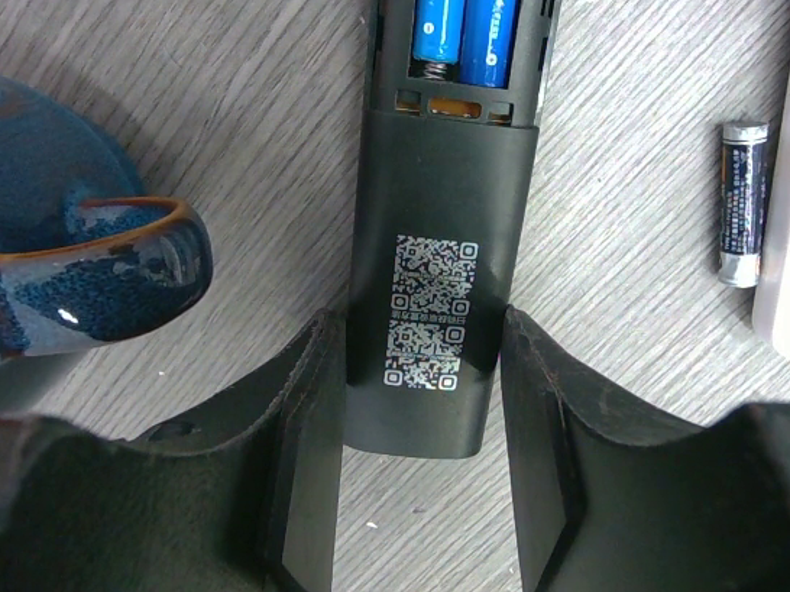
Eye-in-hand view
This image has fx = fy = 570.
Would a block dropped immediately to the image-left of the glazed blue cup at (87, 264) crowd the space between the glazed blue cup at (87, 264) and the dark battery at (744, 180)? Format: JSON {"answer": "no"}
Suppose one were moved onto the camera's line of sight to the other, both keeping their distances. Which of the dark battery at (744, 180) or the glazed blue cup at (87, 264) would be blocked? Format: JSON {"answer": "the dark battery"}
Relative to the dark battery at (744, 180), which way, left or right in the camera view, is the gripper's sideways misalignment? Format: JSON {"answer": "left"}
